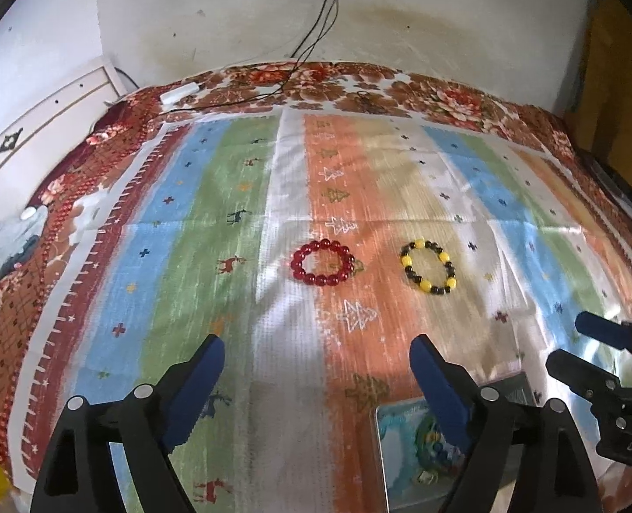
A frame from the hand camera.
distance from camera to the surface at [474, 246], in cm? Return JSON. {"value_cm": 34.5}
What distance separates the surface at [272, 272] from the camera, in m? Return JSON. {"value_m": 0.304}
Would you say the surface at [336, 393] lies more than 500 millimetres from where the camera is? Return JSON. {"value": false}
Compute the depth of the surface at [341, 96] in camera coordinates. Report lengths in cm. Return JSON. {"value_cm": 72.3}
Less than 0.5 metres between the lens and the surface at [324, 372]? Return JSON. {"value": true}
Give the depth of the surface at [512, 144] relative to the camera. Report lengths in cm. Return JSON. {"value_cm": 68.0}
